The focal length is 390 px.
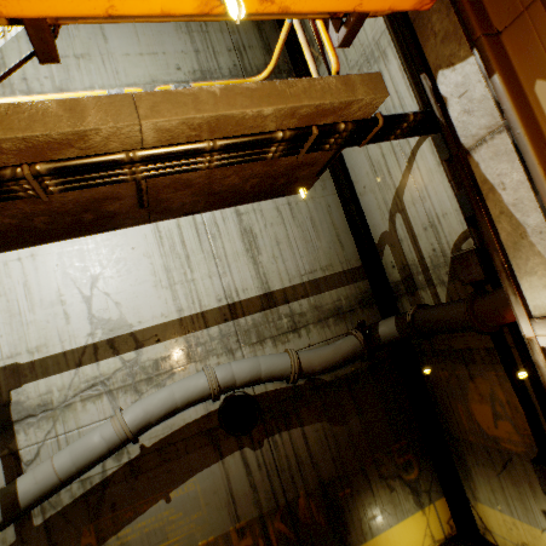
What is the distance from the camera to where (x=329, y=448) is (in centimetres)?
818

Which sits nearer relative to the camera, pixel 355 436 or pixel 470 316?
pixel 470 316

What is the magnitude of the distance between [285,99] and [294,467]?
7.28 m

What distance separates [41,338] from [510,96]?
25.8ft

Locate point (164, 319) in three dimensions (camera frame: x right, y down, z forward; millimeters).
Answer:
(-2169, 909, 7877)

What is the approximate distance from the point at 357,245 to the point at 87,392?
21.3 ft

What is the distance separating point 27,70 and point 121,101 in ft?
25.3

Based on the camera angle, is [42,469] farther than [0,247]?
Yes

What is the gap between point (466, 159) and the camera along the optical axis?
2.97 meters

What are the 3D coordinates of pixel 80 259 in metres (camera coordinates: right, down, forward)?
(-3.75, -0.27, 7.71)

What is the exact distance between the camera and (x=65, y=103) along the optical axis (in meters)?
2.43

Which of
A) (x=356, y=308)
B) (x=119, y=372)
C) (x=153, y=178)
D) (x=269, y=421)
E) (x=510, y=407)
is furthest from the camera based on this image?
(x=356, y=308)

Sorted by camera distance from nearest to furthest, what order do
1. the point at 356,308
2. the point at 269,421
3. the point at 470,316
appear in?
the point at 470,316, the point at 269,421, the point at 356,308

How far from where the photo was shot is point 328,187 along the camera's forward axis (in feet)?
31.3

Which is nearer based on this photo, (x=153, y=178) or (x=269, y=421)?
(x=153, y=178)

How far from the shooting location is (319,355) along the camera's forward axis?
7307 mm

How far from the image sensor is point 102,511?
6944mm

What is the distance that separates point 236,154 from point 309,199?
6221 millimetres

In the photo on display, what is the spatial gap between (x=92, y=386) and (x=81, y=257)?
247cm

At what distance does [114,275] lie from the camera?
25.6ft

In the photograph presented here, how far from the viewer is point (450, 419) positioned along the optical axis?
805 cm

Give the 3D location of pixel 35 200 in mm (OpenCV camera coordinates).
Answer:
(-1872, -580, 3124)

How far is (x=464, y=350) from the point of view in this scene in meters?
7.17
